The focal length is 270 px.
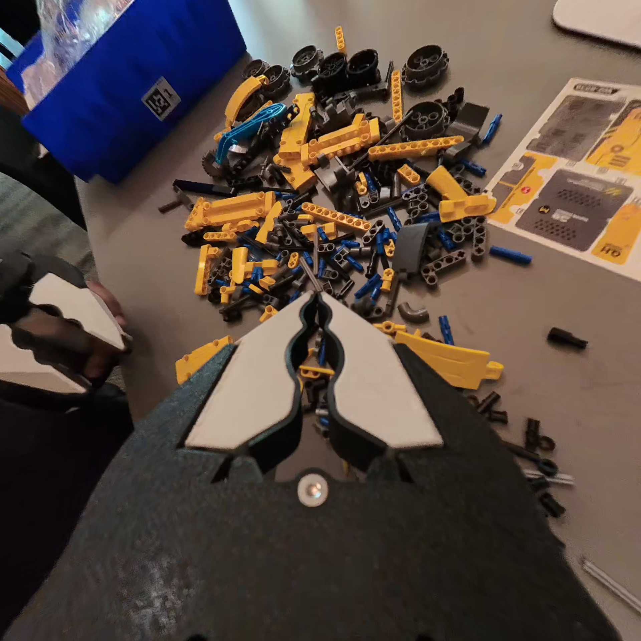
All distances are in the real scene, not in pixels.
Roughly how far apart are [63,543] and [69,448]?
0.254 feet

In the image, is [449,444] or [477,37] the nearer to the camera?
[449,444]

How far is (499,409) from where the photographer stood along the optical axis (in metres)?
0.156

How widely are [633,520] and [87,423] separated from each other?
424 mm

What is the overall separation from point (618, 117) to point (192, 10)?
432mm

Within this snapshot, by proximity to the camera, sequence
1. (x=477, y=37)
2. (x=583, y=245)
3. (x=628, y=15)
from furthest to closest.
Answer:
(x=477, y=37) → (x=628, y=15) → (x=583, y=245)

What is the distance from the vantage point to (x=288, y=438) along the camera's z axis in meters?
0.071

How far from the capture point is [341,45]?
29.2 cm

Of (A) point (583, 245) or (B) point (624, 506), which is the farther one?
(A) point (583, 245)

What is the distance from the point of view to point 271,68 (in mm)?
315

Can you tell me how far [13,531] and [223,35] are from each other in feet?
1.817

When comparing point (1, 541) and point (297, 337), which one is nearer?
point (297, 337)

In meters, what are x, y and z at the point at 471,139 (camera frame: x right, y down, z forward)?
(0.115, -0.138, 0.205)

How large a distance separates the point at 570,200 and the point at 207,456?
24.6cm

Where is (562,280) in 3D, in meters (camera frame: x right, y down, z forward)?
(0.147, -0.024, 0.164)

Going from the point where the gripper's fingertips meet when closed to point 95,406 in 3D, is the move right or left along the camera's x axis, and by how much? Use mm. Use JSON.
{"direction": "left", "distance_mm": 253}

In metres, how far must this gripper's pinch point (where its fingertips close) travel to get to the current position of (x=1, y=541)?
0.297

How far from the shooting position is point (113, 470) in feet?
0.196

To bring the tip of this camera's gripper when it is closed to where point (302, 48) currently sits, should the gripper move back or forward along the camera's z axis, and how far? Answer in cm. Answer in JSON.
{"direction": "forward", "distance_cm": 15.1}

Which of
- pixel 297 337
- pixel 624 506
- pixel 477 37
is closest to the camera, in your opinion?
pixel 297 337

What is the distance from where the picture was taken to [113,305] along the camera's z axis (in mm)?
250

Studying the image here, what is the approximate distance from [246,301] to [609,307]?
0.244m

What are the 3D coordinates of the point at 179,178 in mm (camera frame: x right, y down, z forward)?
(-178, -179, 338)

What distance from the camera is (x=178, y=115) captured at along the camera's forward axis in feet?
1.222

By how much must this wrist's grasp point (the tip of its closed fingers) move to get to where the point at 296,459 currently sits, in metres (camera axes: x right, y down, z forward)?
(-0.017, 0.111, 0.033)

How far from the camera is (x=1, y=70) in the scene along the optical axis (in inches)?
47.05

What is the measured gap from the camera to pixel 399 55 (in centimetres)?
26.9
